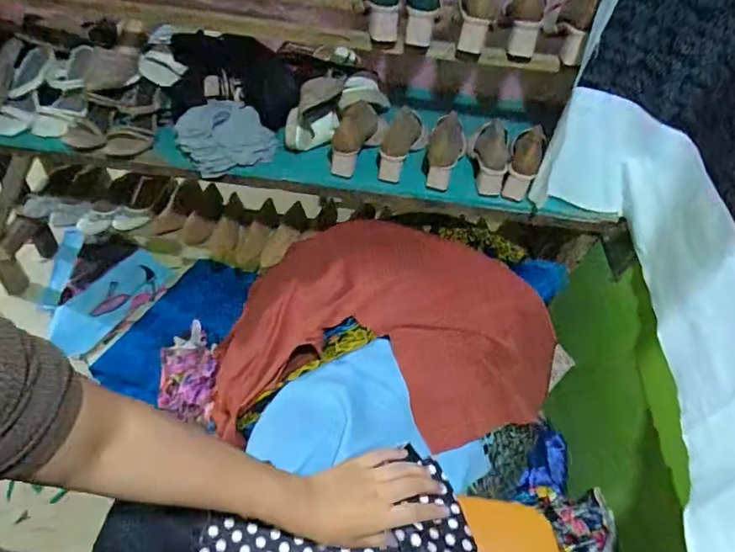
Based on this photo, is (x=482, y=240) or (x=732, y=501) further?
(x=482, y=240)

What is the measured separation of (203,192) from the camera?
1476 millimetres

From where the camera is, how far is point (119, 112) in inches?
41.89

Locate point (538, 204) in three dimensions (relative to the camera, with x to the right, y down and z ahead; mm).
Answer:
(340, -143, 977)

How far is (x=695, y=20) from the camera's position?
797 mm

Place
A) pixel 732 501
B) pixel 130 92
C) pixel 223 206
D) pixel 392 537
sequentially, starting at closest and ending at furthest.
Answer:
pixel 392 537 → pixel 732 501 → pixel 130 92 → pixel 223 206

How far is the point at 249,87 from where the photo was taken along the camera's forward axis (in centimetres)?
109.2

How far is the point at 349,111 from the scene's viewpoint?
3.250 ft

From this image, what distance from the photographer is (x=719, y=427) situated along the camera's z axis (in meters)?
0.66

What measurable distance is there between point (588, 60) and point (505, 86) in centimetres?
43.0

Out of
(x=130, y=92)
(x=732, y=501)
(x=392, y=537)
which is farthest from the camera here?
(x=130, y=92)

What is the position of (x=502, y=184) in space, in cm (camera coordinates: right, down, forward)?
(27.5, -18.6, 100.1)

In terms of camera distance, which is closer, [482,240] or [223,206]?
[482,240]

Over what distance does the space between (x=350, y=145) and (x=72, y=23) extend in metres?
0.71

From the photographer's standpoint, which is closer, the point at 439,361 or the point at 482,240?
the point at 439,361

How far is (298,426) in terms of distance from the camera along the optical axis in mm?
740

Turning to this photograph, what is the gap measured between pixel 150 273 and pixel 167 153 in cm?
65.5

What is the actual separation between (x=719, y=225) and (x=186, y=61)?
42.91 inches

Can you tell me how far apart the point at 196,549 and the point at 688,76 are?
1.01m

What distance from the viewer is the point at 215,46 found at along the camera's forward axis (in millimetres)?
1086

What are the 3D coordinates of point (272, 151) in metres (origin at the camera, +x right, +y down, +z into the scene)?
(-0.200, -0.260, 1.031)

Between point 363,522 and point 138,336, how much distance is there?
1.14 m

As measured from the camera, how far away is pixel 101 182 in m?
1.50
